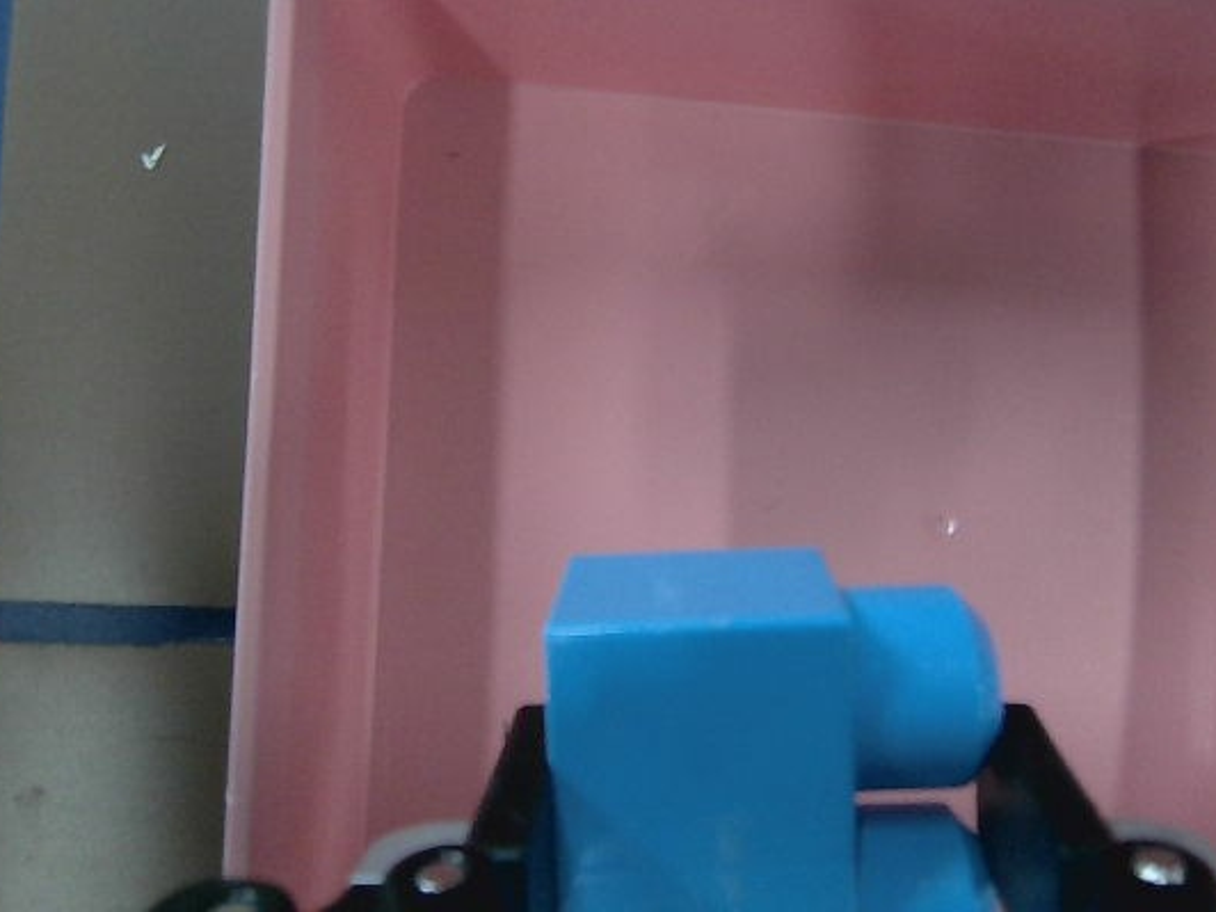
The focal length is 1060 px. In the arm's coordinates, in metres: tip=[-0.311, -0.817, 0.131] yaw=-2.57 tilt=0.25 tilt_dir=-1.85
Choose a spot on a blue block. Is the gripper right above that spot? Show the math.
Blue block: at (700, 718)
Where the gripper would land: (785, 747)
Error right in the image ≈ -0.019 m
Error up in the image ≈ 0.016 m
Image right, in the arm's axes = (cos(yaw), sin(yaw)) = (cos(-2.57), sin(-2.57)) = (-0.841, -0.541)
Image up, in the arm's axes = (-sin(yaw), cos(yaw)) = (0.541, -0.841)
Move = error right × image right + error up × image up = -0.019 × (-0.841, -0.541) + 0.016 × (0.541, -0.841) = (0.025, -0.003) m
Goal = tip + move = (-0.311, -0.817) + (0.025, -0.003) = (-0.286, -0.820) m
Distance to move = √(0.025² + (-0.003)²) = 0.025 m
Lined up (within 0.02 m)? 0.025 ≥ 0.02, so no
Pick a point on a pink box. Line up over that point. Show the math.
Pink box: at (974, 254)
Where the gripper would land: (785, 747)
Error right in the image ≈ 0.091 m
Error up in the image ≈ 0.096 m
Image right, in the arm's axes = (cos(yaw), sin(yaw)) = (cos(-2.57), sin(-2.57)) = (-0.841, -0.541)
Image up, in the arm's axes = (-sin(yaw), cos(yaw)) = (0.541, -0.841)
Move = error right × image right + error up × image up = 0.091 × (-0.841, -0.541) + 0.096 × (0.541, -0.841) = (-0.025, -0.130) m
Goal = tip + move = (-0.311, -0.817) + (-0.025, -0.130) = (-0.336, -0.947) m
Distance to move = √((-0.025)² + (-0.130)²) = 0.132 m
Lined up before moving (within 0.02 m)? 0.132 ≥ 0.02, so no
